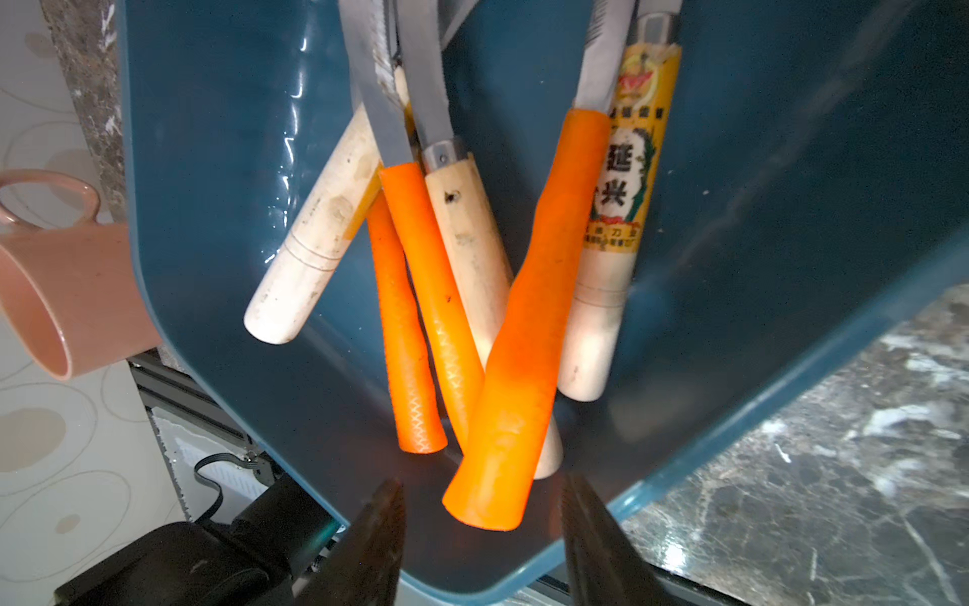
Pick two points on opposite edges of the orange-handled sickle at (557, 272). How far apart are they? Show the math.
True span ≈ 14.3 cm
Edge pixels: (477, 526), (607, 117)
Span in pixels = √((607 - 477)² + (526 - 117)²) = 429 px
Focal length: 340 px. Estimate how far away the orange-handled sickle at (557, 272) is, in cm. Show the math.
Depth = focal length × true span / span in pixels = 340 × 14.3 / 429 = 11.3 cm
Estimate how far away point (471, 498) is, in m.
0.128
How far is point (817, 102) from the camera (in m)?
0.110
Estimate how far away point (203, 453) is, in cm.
38.3
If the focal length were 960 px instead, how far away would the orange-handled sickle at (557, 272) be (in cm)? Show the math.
Depth = focal length × true span / span in pixels = 960 × 14.3 / 429 = 32.0 cm
